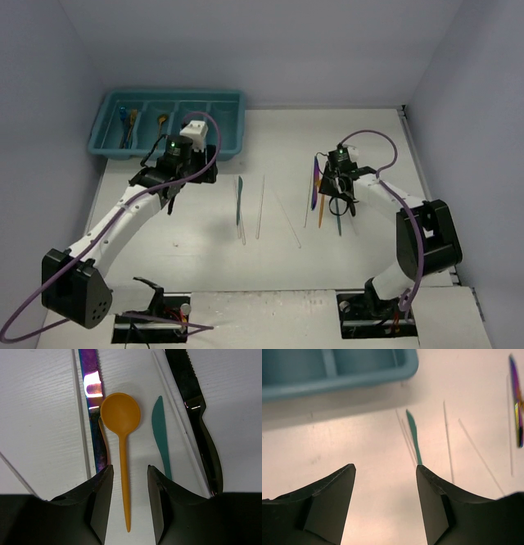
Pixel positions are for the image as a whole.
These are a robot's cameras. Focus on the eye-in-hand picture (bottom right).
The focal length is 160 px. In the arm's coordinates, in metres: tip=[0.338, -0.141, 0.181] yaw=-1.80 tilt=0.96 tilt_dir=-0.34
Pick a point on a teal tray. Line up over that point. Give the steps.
Teal tray: at (344, 383)
Spot straight below the gripper: (375, 464)
Error right in the picture ~ -0.050 m
Error up in the picture ~ 0.115 m
Picture right, in the arm's axes = (cos(yaw), sin(yaw)) = (cos(-1.80), sin(-1.80)) = (-0.227, -0.974)
Picture up, in the arm's axes = (-sin(yaw), cos(yaw)) = (0.974, -0.227)
Move = error right * picture right + error up * picture up = -0.050 * (-0.227, -0.974) + 0.115 * (0.974, -0.227) = (0.123, 0.023) m
Goal = tip + move = (0.338, -0.141) + (0.123, 0.023) = (0.461, -0.118) m
Length of the move = sqrt(0.123**2 + 0.023**2) = 0.125 m
Lined up to begin with (within 0.02 m)? 0.125 >= 0.02, so no
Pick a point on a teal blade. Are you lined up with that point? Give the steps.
Teal blade: at (413, 432)
Spot straight below the gripper: (375, 464)
Error right in the picture ~ 0.078 m
Error up in the picture ~ 0.063 m
Picture right, in the arm's axes = (cos(yaw), sin(yaw)) = (cos(-1.80), sin(-1.80)) = (-0.227, -0.974)
Picture up, in the arm's axes = (-sin(yaw), cos(yaw)) = (0.974, -0.227)
Move = error right * picture right + error up * picture up = 0.078 * (-0.227, -0.974) + 0.063 * (0.974, -0.227) = (0.044, -0.090) m
Goal = tip + move = (0.338, -0.141) + (0.044, -0.090) = (0.382, -0.231) m
Length of the move = sqrt(0.044**2 + (-0.090)**2) = 0.100 m
Lined up (within 0.02 m)? 0.100 >= 0.02, so no
